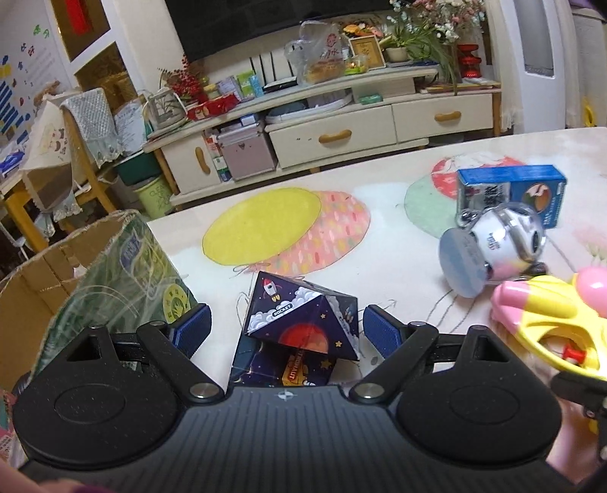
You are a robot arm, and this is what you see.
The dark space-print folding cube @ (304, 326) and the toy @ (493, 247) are 0.121 m apart.
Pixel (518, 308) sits 0.115 m from the camera.
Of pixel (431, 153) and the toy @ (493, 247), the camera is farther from pixel (431, 153).
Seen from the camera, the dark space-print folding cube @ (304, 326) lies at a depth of 0.114 m.
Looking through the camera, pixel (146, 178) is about 1.344 m away.
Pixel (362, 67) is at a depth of 1.023 m.
